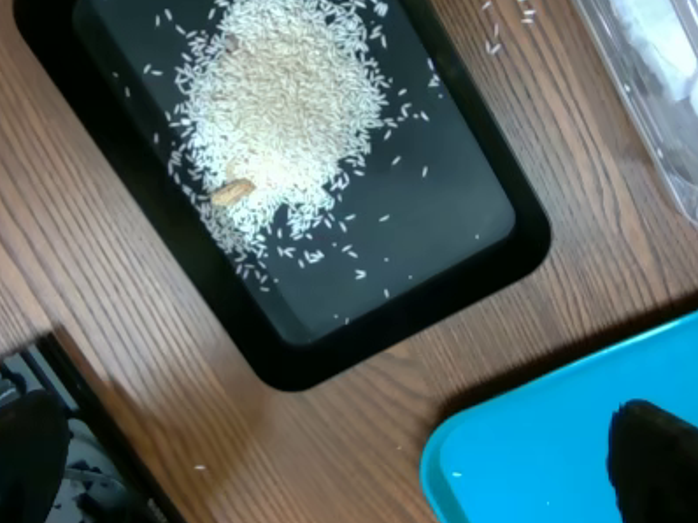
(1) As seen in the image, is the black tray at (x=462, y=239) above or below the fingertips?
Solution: The black tray at (x=462, y=239) appears above the fingertips in the image.
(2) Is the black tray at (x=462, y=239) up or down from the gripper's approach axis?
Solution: It's down in the gripper's frame.
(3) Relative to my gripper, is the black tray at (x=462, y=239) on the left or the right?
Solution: Going by the photo, right.
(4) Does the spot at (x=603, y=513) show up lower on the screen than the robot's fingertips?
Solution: Yes.
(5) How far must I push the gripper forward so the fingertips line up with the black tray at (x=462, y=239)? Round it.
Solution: Roughly 9 inches ahead of the tips.
